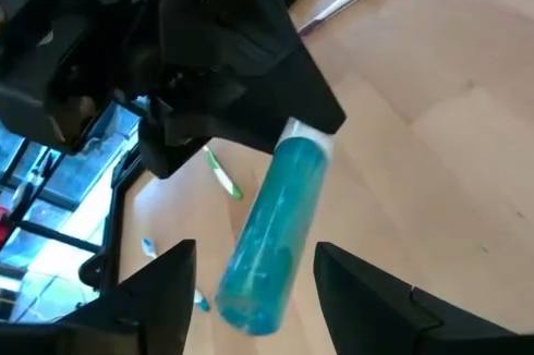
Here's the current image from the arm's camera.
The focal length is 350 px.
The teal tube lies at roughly 10 centimetres from the camera.
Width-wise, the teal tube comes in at 2 centimetres.
